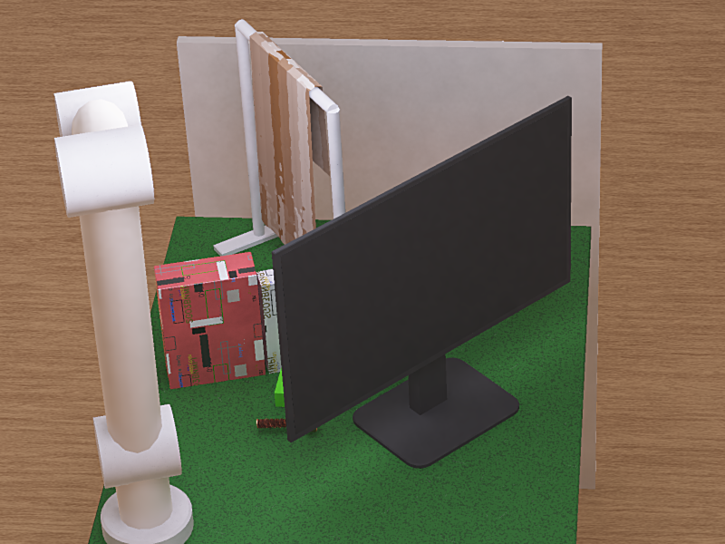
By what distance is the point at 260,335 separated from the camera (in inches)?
152.22

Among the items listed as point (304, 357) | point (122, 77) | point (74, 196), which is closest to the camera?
point (74, 196)

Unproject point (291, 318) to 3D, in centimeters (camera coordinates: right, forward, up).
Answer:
(-10.0, 349.0, -6.6)

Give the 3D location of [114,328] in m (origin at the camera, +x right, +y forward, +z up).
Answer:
(-0.331, 3.313, -0.076)

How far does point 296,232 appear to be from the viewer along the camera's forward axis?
3996 millimetres

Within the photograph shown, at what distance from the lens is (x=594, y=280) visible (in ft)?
14.785

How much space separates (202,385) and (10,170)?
6.540 feet

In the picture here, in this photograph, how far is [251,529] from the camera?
3.638m

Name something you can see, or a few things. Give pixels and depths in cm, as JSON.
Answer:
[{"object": "box", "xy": [210, 320], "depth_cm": 383.1}]

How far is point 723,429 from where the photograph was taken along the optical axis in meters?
4.939

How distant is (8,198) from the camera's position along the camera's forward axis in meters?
5.679

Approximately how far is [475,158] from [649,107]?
232.6cm

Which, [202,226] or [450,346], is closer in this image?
[450,346]

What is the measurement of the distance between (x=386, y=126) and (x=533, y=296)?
624 millimetres

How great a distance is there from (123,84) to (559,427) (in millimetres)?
860

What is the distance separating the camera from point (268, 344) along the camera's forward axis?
12.734 ft

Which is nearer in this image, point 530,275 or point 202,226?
point 530,275

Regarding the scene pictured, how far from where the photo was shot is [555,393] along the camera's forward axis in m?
3.849
